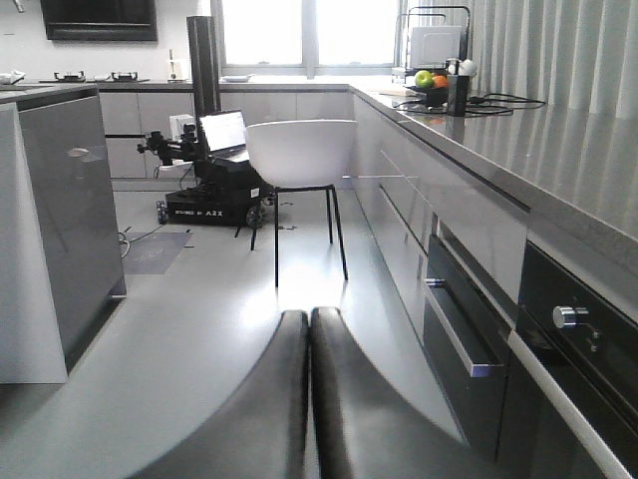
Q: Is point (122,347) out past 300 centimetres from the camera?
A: No
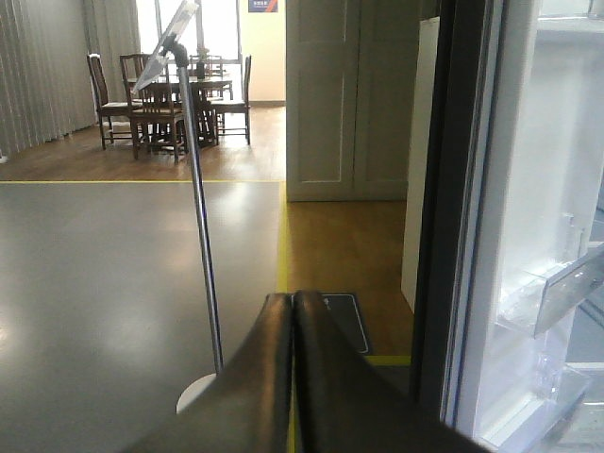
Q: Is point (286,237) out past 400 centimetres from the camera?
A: No
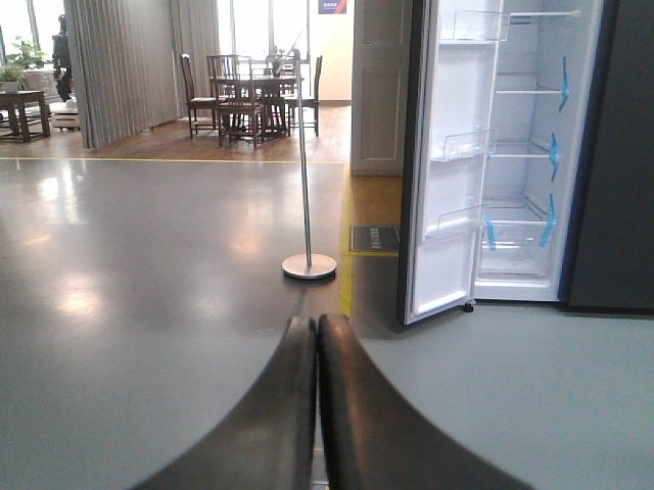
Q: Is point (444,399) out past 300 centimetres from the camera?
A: No
